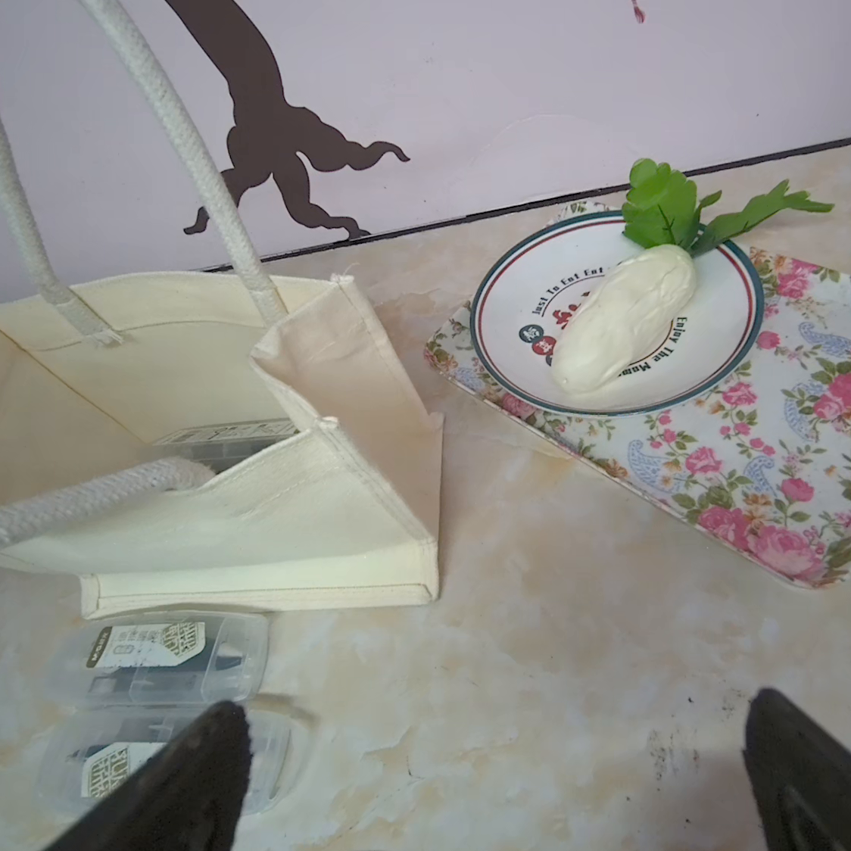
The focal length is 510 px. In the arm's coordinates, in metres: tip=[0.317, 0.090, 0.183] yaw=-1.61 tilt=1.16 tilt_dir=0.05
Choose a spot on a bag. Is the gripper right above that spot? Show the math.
Bag: pixel (182, 511)
Going straight down, the gripper lands at: (579, 820)
Error right in the image ≈ -0.143 m
Error up in the image ≈ 0.087 m
Image right, in the arm's axes = (cos(yaw), sin(yaw)) = (cos(-1.61), sin(-1.61)) = (-0.039, -0.999)
Image up, in the arm's axes = (-sin(yaw), cos(yaw)) = (0.999, -0.039)
Move = error right × image right + error up × image up = -0.143 × (-0.039, -0.999) + 0.087 × (0.999, -0.039) = (0.092, 0.139) m
Target = tip + move = (0.317, 0.090) + (0.092, 0.139) = (0.409, 0.229) m
Distance to move = √(0.092² + 0.139²) = 0.167 m
Lined up (within 0.02 m)? 0.167 ≥ 0.02, so no
